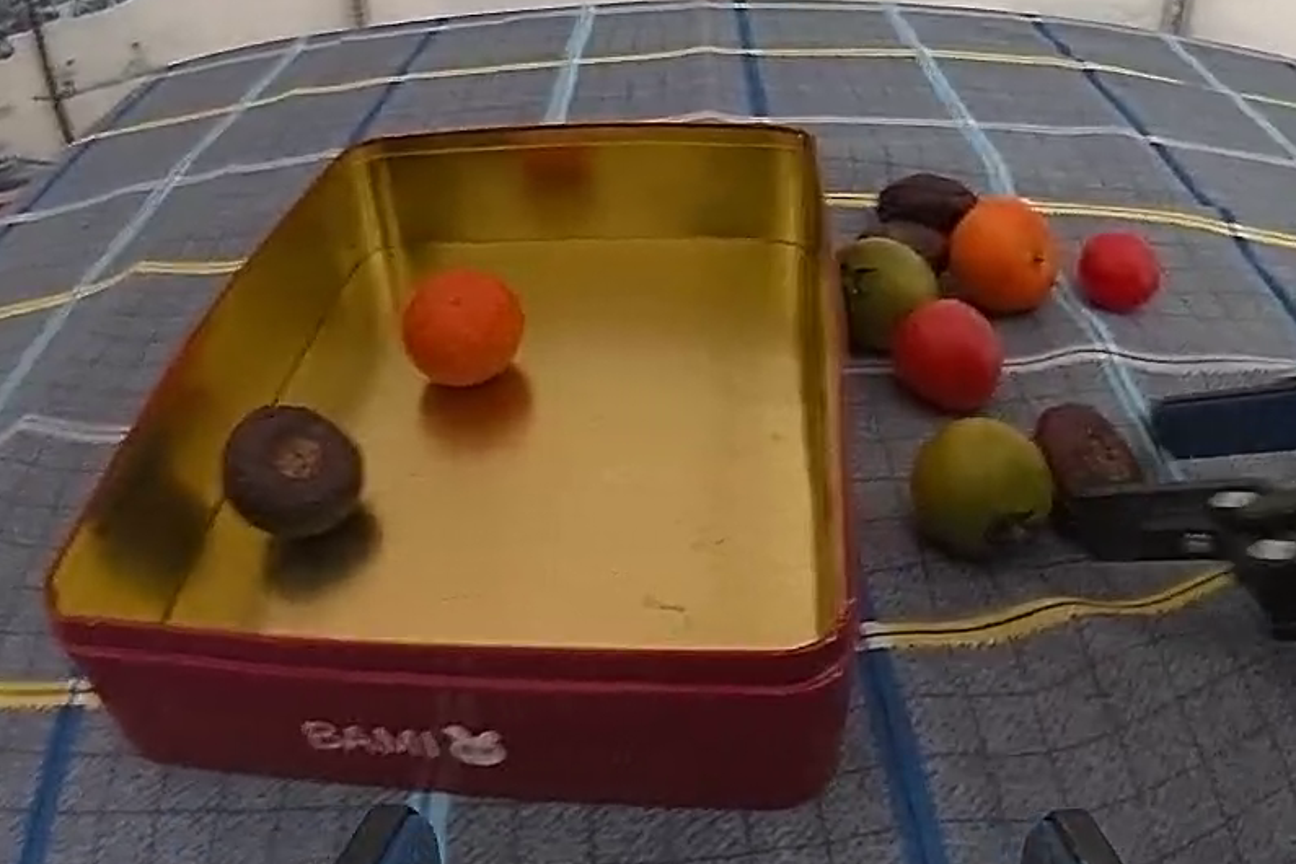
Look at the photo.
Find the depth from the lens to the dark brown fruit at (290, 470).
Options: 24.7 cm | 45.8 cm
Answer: 24.7 cm
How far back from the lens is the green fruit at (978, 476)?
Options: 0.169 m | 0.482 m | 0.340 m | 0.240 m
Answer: 0.240 m
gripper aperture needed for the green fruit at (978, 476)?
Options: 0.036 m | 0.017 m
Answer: 0.036 m
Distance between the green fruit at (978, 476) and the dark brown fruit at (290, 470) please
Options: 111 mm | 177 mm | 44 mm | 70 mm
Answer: 177 mm
